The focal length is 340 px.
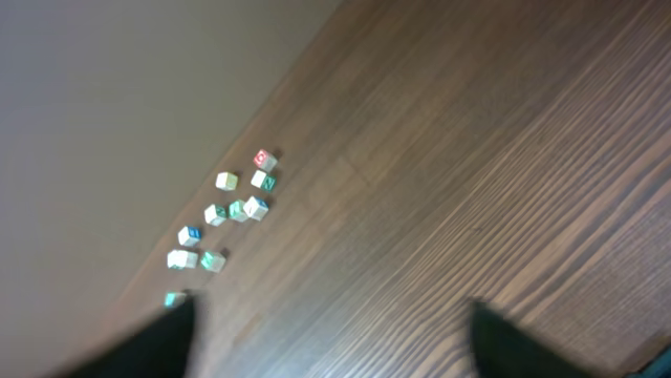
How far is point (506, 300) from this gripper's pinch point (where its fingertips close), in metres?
0.36

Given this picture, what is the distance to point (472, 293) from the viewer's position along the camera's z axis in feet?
1.32

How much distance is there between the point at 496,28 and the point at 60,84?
70.3 centimetres

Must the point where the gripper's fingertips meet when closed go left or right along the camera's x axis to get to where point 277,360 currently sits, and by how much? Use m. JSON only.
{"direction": "left", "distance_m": 0.085}

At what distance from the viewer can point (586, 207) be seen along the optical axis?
366 millimetres

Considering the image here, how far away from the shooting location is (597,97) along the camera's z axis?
39.6 cm

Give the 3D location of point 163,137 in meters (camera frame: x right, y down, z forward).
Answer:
(-0.351, -0.106, 0.702)

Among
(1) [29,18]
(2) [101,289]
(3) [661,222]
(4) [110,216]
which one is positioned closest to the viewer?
(3) [661,222]

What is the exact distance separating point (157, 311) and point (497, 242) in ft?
2.32

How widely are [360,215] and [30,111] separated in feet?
1.87

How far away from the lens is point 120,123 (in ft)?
2.11

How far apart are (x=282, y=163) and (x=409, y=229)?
1.007 feet

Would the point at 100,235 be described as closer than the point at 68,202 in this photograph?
No

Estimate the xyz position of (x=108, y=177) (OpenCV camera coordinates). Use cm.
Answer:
(-45.7, -2.1, 68.9)

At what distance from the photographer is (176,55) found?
629mm

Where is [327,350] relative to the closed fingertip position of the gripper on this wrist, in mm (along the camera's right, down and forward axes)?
(-6, 195, 387)

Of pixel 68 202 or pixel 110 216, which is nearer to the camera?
pixel 68 202

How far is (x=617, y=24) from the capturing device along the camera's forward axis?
16.19 inches

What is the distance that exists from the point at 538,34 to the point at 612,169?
0.22 m

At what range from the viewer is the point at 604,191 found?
1.187 feet

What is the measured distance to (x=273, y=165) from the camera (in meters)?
0.68

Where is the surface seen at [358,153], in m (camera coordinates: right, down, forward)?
(0.044, -0.058, 0.574)

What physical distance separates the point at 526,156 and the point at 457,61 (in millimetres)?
195

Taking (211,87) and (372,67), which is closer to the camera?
(372,67)

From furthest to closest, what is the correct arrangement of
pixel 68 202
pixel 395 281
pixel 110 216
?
pixel 110 216 → pixel 68 202 → pixel 395 281

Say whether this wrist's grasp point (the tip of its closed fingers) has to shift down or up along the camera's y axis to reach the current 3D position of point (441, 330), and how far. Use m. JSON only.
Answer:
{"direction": "down", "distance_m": 0.136}

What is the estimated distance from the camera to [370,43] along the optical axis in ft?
2.13
